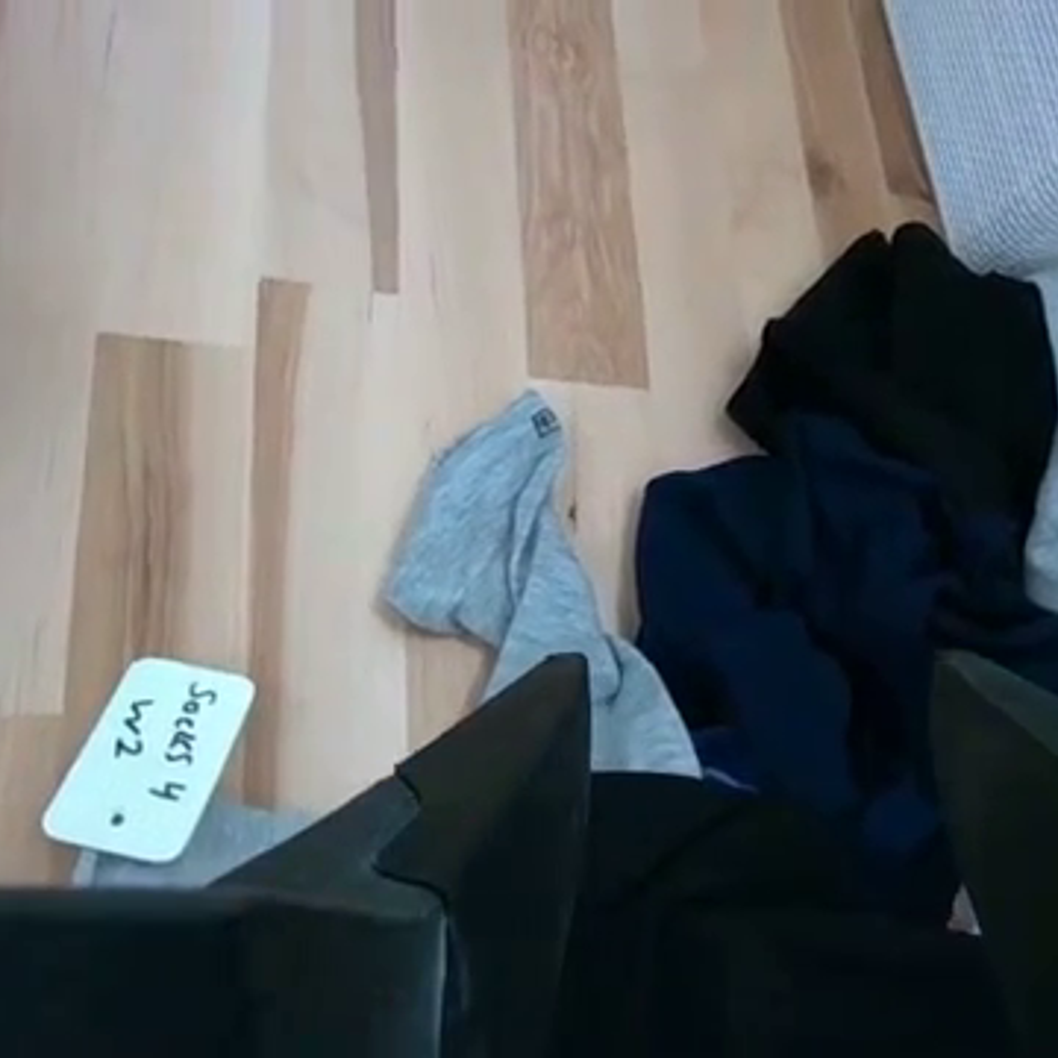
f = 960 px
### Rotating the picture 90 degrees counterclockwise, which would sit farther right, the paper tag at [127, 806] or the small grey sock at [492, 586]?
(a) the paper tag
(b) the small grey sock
(a) the paper tag

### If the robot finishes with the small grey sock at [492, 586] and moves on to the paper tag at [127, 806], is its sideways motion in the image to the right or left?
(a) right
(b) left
(b) left

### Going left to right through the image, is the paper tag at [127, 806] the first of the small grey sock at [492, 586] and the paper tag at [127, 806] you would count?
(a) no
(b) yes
(b) yes

